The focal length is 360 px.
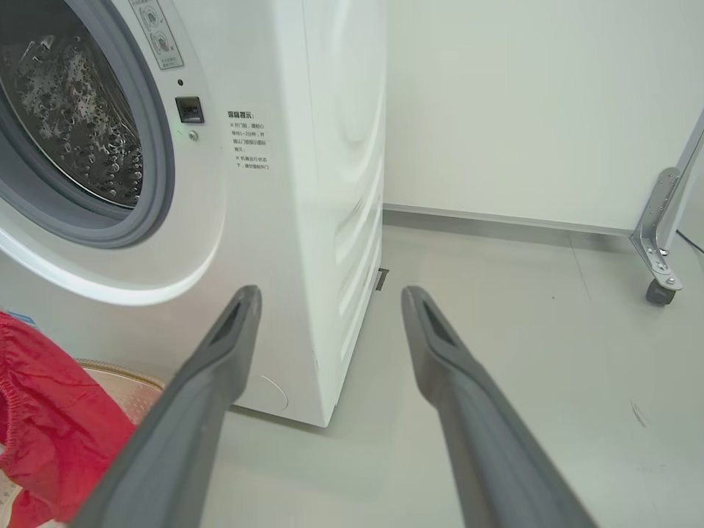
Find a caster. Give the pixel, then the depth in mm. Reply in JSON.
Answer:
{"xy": [658, 281], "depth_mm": 740}

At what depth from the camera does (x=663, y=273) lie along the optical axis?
0.757 metres

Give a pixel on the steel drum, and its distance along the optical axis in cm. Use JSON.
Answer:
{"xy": [76, 111], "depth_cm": 50.7}

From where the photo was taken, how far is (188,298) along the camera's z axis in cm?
39.7

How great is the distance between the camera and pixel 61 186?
44.4cm

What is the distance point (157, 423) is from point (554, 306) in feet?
2.719

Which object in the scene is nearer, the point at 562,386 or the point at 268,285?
the point at 268,285

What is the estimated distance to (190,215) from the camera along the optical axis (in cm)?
34.7

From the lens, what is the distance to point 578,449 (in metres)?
0.526

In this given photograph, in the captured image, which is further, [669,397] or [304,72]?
[669,397]

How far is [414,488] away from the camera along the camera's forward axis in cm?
47.4

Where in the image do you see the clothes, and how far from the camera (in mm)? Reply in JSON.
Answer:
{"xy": [32, 411], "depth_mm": 273}

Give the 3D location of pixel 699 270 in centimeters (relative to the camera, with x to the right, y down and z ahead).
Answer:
(77.4, 1.5, 84.7)

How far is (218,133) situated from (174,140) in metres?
0.063

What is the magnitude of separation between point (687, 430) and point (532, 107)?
60.0cm

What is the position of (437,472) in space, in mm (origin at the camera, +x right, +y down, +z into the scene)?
(113, 280, 492)

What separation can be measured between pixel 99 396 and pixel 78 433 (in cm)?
3.5

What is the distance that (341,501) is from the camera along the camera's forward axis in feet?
1.500

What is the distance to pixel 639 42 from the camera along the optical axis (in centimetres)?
63.4
